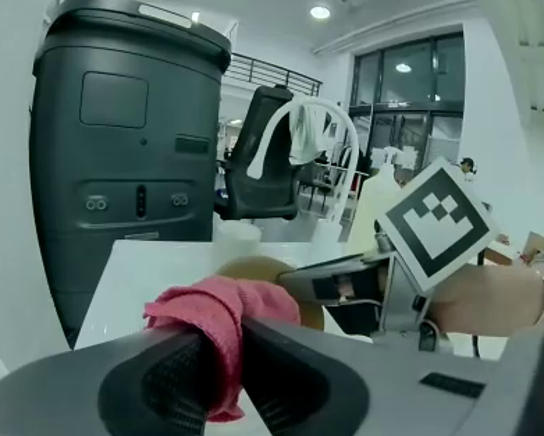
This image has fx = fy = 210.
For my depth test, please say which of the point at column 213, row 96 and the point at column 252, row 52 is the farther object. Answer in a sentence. Ranking the point at column 213, row 96 and the point at column 252, row 52 by depth, the farther comes out as the point at column 252, row 52.
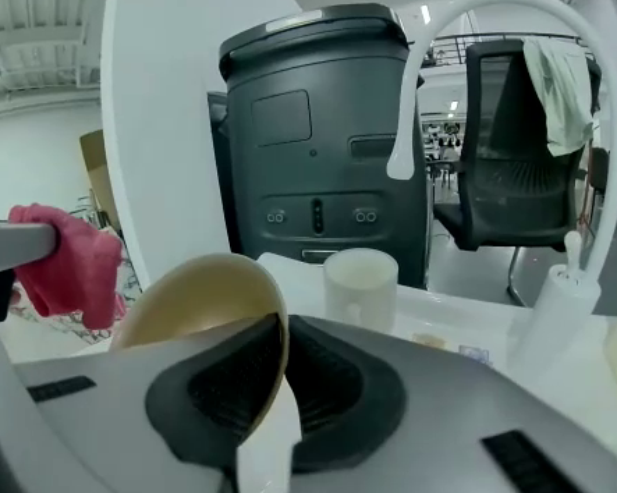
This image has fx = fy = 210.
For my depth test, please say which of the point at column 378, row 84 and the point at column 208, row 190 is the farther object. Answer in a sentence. Ranking the point at column 378, row 84 and the point at column 208, row 190 by depth, the farther comes out as the point at column 208, row 190.
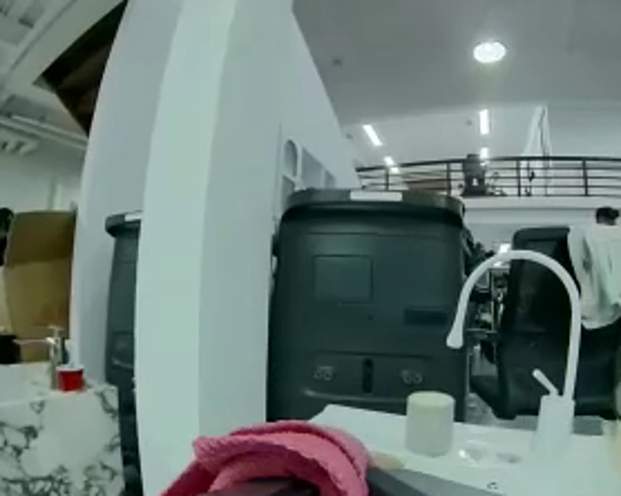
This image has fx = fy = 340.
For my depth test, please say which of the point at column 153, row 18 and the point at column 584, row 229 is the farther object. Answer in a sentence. Ranking the point at column 153, row 18 and the point at column 584, row 229 by depth, the farther comes out as the point at column 153, row 18.
